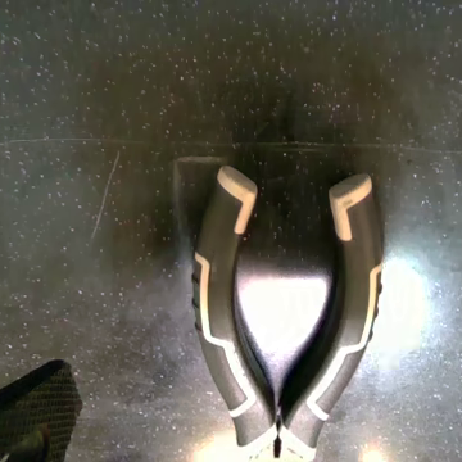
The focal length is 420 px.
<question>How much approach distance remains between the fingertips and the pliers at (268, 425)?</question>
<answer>2.2 centimeters</answer>
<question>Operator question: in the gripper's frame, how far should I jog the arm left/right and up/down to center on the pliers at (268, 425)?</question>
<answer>left by 0.1 centimeters and down by 4.2 centimeters</answer>
